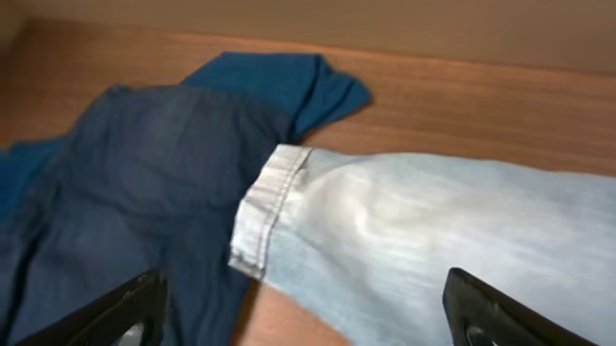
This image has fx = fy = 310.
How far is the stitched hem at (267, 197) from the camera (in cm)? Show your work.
Real size: about 12.3 cm
Opposite edges: (240, 270), (288, 145)
Apparent size = sqrt((288 - 240)^2 + (270 - 145)^2) = 134 px
Distance from the camera = focal length * real size / apparent size = 310 * 12.3 / 134 = 28.5 cm
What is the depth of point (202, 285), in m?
0.271
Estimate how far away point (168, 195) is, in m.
0.297
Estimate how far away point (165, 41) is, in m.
0.434
